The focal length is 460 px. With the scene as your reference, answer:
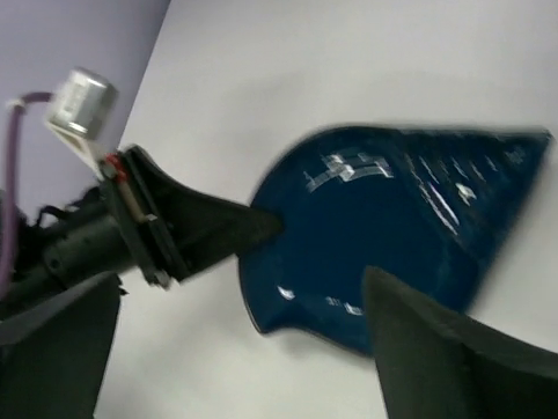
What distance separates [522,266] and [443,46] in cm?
17.9

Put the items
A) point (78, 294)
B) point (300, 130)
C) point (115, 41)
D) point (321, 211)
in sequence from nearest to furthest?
point (78, 294) → point (321, 211) → point (300, 130) → point (115, 41)

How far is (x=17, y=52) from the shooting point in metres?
0.691

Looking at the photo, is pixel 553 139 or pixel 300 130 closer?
pixel 553 139

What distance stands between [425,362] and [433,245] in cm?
19.6

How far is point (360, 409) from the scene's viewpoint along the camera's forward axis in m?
0.306

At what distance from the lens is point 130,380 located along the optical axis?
20.06 inches

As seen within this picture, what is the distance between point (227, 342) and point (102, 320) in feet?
0.989

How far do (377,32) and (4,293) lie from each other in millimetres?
356

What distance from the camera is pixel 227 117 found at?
20.99 inches

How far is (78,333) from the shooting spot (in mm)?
110

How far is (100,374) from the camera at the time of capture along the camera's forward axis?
12.4 centimetres

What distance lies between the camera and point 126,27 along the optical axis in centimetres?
80.3

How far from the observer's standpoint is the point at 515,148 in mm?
265

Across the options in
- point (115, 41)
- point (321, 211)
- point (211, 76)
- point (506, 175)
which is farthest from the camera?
point (115, 41)

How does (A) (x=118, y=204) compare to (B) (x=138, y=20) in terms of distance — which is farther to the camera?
(B) (x=138, y=20)

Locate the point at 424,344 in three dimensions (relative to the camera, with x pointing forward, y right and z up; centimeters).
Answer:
(9.5, 3.0, -2.8)

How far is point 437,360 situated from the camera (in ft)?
0.289

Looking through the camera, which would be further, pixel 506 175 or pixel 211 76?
pixel 211 76

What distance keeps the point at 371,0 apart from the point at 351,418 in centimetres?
35.6

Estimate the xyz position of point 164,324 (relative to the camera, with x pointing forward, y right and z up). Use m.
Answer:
(0.494, -0.125, -0.127)

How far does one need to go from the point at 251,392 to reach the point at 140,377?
0.594ft

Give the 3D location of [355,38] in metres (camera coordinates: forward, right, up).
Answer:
(0.425, 0.070, 0.156)
